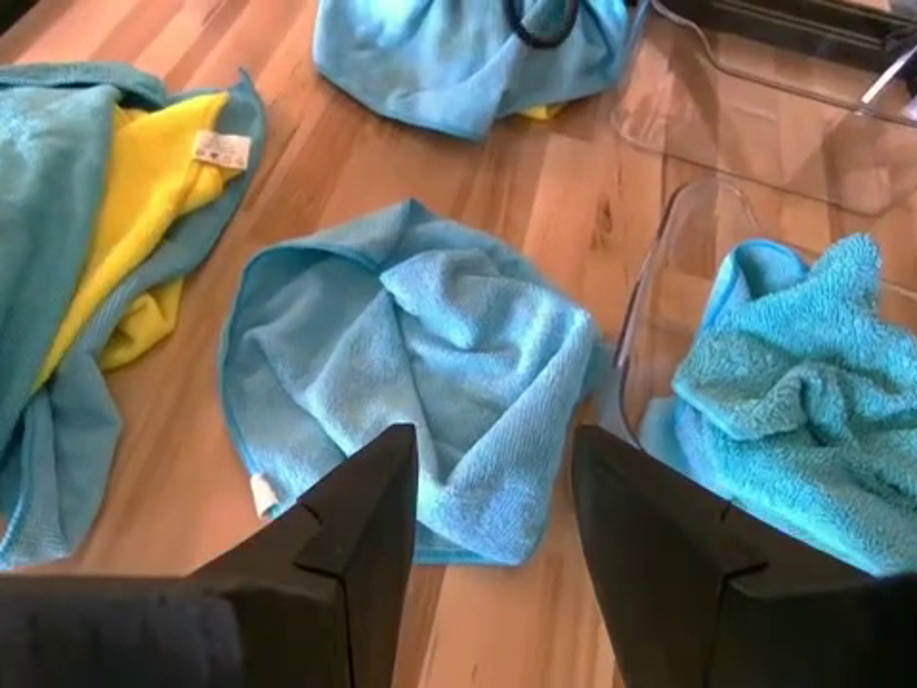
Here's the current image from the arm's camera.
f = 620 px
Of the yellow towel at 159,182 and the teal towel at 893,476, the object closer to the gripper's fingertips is the teal towel.
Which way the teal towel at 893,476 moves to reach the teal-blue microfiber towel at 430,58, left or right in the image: left.
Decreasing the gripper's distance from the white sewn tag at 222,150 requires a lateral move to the left.
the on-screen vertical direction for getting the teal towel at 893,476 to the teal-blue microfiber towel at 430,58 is up
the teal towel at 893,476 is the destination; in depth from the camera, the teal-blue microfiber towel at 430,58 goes closer
